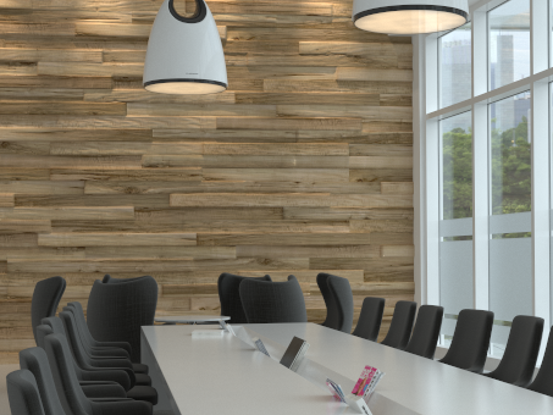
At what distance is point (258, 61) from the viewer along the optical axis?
14371 mm

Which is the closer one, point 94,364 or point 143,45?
point 94,364

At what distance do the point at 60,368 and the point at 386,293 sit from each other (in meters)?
10.0

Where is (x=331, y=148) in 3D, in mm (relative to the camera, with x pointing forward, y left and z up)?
(14405, -732, 781)

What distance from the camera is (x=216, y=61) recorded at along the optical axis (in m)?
11.1

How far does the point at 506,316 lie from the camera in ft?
40.1

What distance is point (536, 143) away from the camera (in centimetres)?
1121

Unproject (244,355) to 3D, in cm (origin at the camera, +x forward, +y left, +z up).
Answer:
(634, 19, -87)

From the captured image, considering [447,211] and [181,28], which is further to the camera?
[447,211]

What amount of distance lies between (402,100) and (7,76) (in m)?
5.14

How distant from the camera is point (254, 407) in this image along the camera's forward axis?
412 cm

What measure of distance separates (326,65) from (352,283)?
9.59 feet

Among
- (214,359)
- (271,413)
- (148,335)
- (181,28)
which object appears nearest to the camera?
(271,413)

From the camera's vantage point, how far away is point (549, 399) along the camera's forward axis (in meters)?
4.23

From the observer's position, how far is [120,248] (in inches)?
554

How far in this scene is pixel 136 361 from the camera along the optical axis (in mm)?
9827

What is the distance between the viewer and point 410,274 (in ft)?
47.5

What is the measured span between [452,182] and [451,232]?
641 mm

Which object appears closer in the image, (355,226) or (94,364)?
(94,364)

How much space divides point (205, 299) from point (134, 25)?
367 centimetres

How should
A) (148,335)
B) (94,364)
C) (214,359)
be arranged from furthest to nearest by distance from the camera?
(148,335) > (94,364) > (214,359)

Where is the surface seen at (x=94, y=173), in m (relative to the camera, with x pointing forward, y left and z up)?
(14.04, 2.33, 0.42)

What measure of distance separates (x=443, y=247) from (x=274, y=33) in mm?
3596
